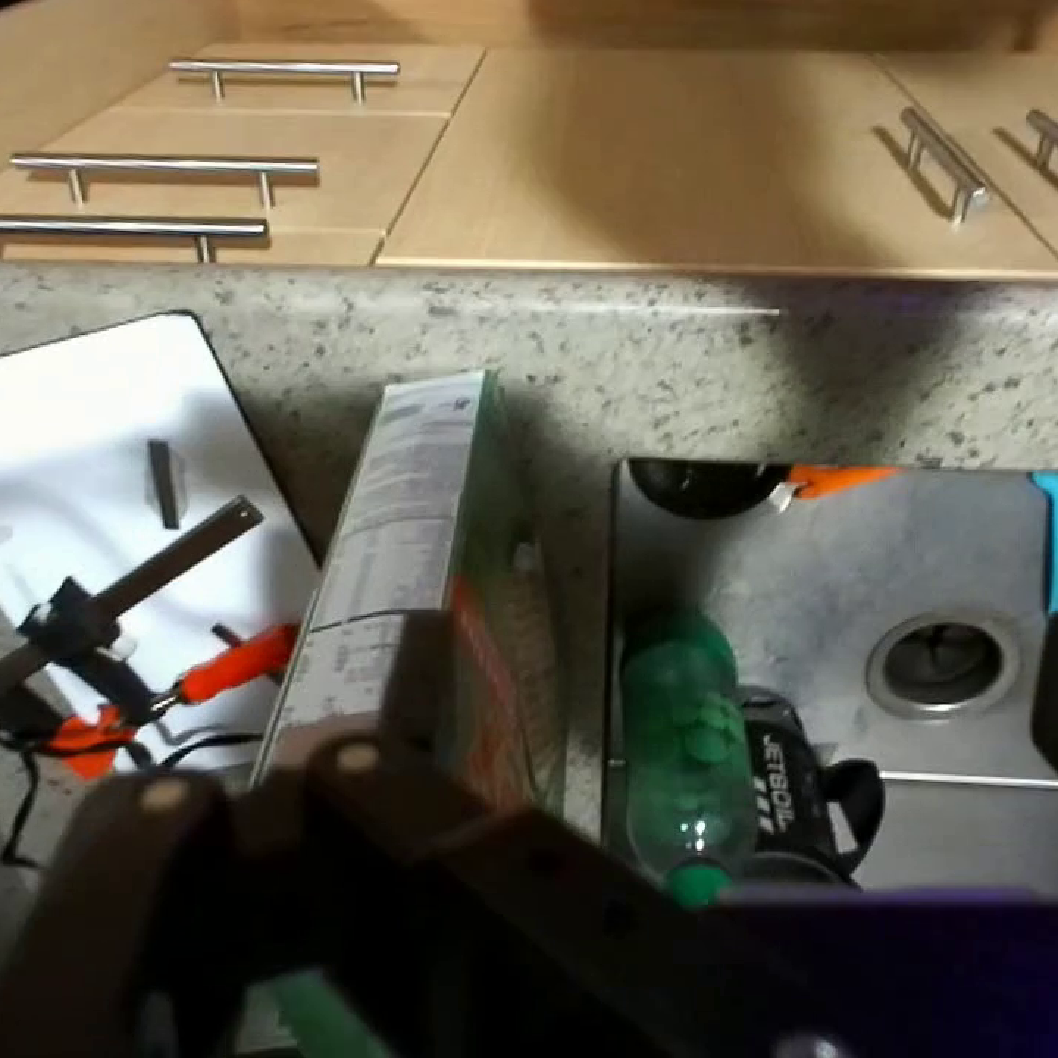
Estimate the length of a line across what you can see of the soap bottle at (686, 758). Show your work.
True size ≈ 8.0 cm
Edge pixels: (626, 762), (748, 754)
Apparent size = sqrt((748 - 626)^2 + (762 - 754)^2) = 122 px
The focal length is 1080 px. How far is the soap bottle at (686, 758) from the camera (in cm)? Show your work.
Distance = focal length * true size / apparent size = 1080 * 8.0 / 122 = 70.8 cm
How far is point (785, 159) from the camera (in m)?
0.818
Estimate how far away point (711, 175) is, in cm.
77.6
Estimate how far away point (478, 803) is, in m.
0.105
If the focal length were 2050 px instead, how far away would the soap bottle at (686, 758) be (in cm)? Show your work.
Distance = focal length * true size / apparent size = 2050 * 8.0 / 122 = 134.4 cm
